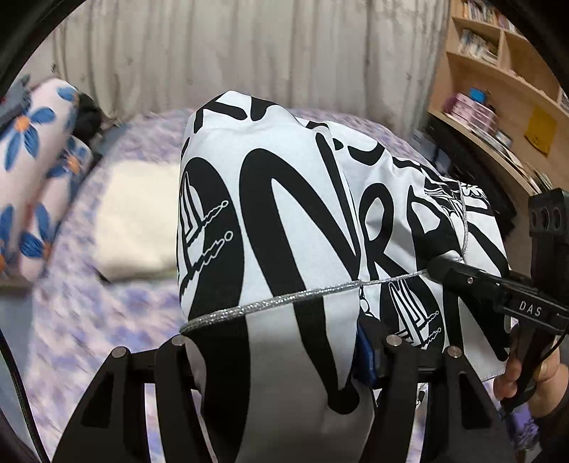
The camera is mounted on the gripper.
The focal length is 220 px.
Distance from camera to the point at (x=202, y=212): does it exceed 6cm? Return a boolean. true
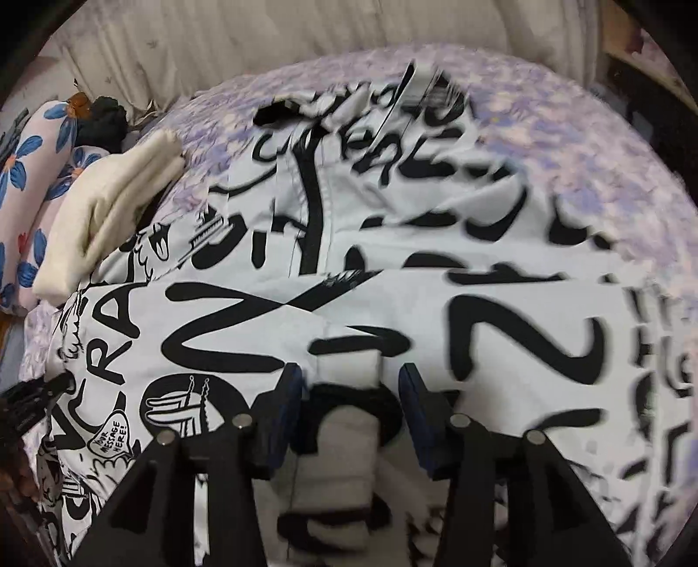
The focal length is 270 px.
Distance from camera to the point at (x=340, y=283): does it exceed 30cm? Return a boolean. false
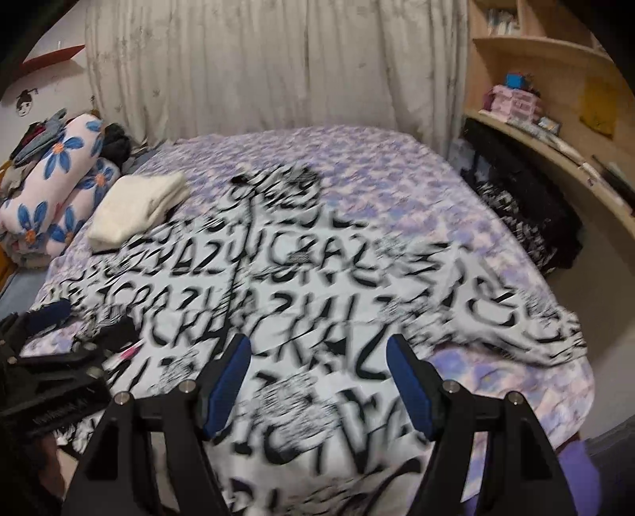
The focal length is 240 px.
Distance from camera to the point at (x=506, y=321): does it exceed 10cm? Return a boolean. true
